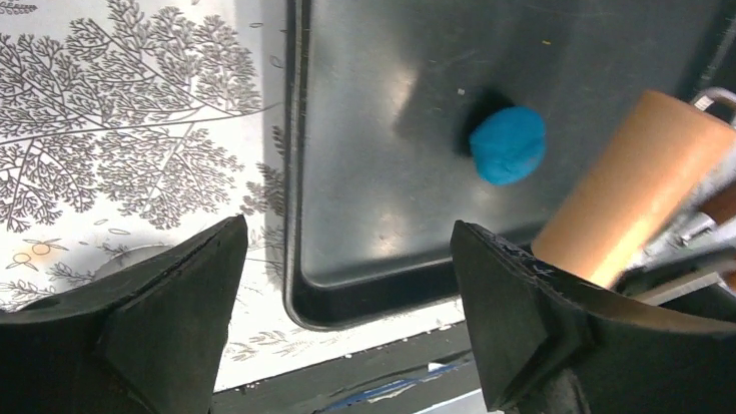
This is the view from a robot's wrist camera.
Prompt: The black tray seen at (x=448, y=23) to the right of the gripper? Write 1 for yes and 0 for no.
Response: 1

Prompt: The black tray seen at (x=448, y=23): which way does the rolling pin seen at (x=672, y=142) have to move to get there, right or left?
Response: left

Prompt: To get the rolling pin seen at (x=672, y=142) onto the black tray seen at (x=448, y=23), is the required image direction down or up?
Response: up

